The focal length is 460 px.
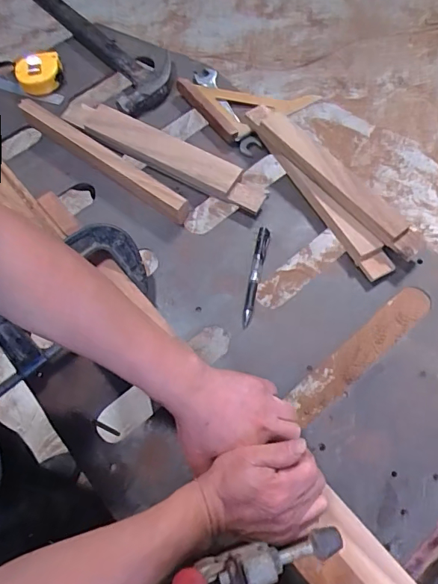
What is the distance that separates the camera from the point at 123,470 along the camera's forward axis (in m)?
0.514

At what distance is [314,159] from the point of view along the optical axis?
0.607m

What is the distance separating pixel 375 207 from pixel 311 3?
1.768m

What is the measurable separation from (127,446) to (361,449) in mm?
264

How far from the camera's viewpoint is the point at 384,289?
0.593 metres

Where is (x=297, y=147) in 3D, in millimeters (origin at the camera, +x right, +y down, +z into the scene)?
(105, -195, 620)

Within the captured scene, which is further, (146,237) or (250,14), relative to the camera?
(250,14)

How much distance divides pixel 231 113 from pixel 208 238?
8.06 inches

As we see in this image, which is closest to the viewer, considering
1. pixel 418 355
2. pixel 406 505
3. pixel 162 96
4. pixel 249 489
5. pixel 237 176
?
pixel 249 489

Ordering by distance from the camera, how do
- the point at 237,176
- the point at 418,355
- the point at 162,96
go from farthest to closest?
the point at 162,96, the point at 237,176, the point at 418,355

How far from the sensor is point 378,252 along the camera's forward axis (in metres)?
0.594

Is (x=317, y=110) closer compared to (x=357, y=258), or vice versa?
(x=357, y=258)

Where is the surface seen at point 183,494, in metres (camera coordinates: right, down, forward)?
(-0.032, 0.185, 0.420)

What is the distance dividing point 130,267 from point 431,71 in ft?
5.797

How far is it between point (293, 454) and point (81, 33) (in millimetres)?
710

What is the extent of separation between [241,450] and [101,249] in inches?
11.46

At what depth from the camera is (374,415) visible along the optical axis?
21.04 inches

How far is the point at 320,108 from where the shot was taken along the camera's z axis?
171.5 cm

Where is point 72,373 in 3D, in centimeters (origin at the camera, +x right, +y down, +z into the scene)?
(-17.4, 9.8, 54.9)

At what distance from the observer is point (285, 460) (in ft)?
1.342

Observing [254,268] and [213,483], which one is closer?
[213,483]

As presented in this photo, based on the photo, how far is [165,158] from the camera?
2.103 ft

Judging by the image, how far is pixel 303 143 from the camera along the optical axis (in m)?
0.619
